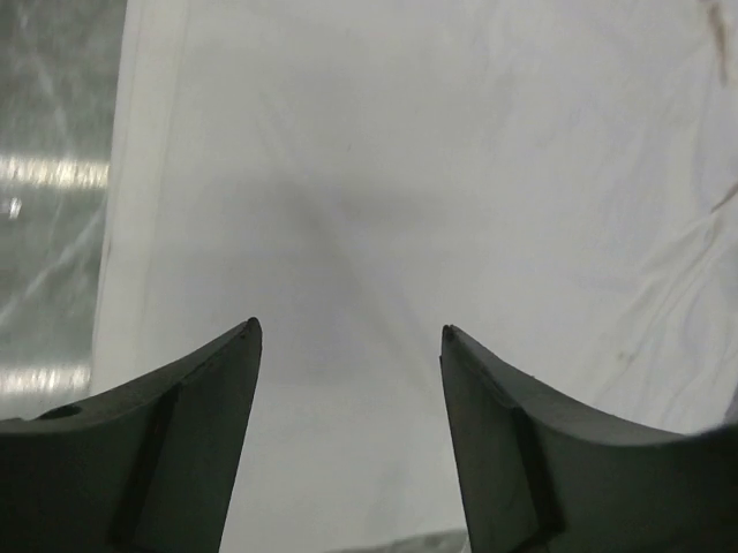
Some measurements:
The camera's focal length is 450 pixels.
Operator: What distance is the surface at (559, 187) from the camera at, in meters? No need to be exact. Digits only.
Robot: 0.36
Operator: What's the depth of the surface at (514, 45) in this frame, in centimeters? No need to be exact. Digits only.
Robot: 32
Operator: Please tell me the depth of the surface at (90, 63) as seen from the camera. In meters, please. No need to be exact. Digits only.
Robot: 0.22
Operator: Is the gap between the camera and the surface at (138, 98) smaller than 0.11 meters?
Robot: no
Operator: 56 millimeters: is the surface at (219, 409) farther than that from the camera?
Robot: yes
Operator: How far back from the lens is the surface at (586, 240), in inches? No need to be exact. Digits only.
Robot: 15
